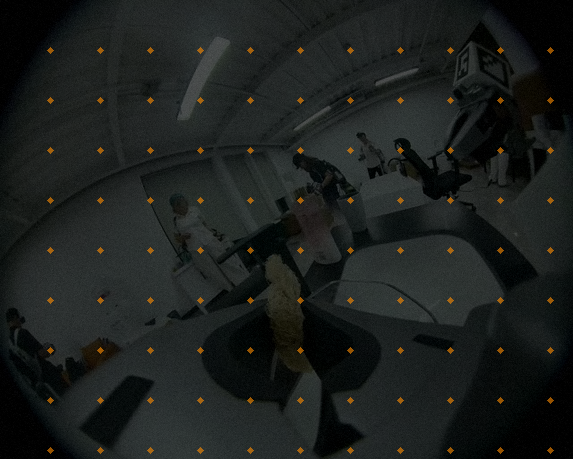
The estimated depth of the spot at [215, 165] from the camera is two hundred seventy-one centimetres.
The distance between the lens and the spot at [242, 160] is three hundred thirty-nine centimetres.
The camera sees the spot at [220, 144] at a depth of two hundred fifty-six centimetres.
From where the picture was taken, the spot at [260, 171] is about three hundred seventy centimetres away.
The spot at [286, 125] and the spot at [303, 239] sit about three hundred one centimetres from each other.
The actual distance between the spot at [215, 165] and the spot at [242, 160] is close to ninety-two centimetres.
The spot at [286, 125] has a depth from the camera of three hundred three centimetres.
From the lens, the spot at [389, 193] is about one hundred twenty centimetres away.
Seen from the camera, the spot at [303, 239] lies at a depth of two hundred seventy-six centimetres.
